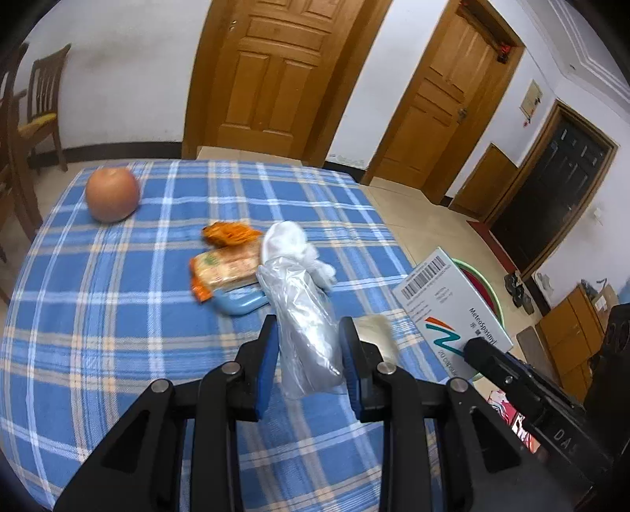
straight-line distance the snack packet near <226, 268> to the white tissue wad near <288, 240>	6.5 cm
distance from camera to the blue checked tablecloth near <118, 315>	16.6 cm
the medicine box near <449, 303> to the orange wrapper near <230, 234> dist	19.1 cm
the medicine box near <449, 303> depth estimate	14.2 cm
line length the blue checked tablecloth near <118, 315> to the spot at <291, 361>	17.7 cm
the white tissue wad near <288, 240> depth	23.6 cm
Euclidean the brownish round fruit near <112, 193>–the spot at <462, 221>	272.9 cm
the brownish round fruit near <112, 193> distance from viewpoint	19.7 cm
